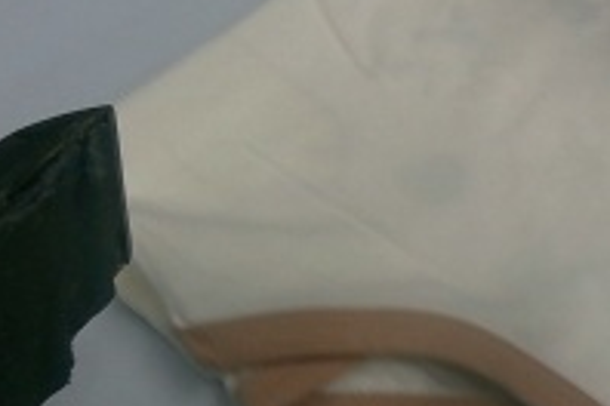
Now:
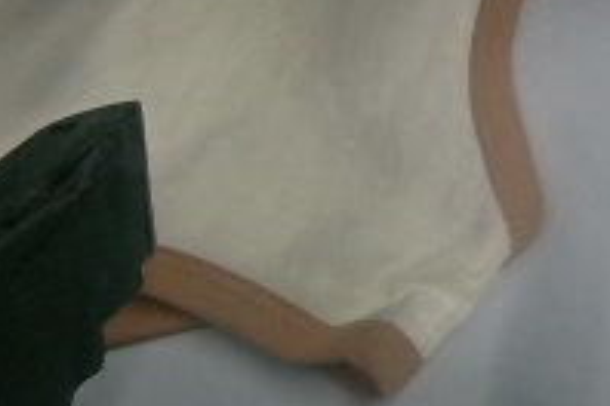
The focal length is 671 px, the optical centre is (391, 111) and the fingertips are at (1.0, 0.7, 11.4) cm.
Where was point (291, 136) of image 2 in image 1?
out of view
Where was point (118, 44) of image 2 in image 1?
[487, 156]
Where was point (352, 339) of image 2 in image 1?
out of view
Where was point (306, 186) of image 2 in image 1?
out of view
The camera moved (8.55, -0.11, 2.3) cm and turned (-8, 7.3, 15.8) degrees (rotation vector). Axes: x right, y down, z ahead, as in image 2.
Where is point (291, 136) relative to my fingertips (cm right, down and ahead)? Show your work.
In image 1: out of view, so can't triangulate
Depth: about 18.2 cm
Right of the camera = (x - centre x) * depth / focal length = (291 - 391) * 18.2 / 671 = -2.7 cm
Down from the camera = (y - centre y) * depth / focal length = (136 - 111) * 18.2 / 671 = 0.7 cm
From the fingertips = (right, down, depth) - fingertips = (-2.7, 0.7, 18.2) - (1.0, 0.7, 11.4) = (-3.7, 0.0, 6.8) cm
Would closing now pinch that exact spot? no
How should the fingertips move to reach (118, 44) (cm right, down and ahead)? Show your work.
In image 1: (487, 156)
Lens distortion: small
Corrected for the turn = (487, 156) rotated by (8, -7.3, -15.8) degrees = (398, 47)
Shift in x = 398 - 118 = 280 px
Pixels from centre = 398 - 391 = 7 px
Depth = (focal length * move right - pixels from centre * move ahead) / shift = (671 * 8.55 - 7 * 2.3) / 280 = (5737.05 - 16.1) / 280 = 5720.95 / 280 = 20.4 cm
Right of the camera = (x - centre x) * depth / focal length = (118 - 391) * 20.4 / 671 = -8.3 cm
Down from the camera = (y - centre y) * depth / focal length = (44 - 111) * 20.4 / 671 = -2.0 cm
From the fingertips = (right, down, depth) - fingertips = (-8.3, -2.0, 20.4) - (1.0, 0.7, 11.4) = (-9.3, -2.7, 9.0) cm
Would closing now pinch that exact spot? no
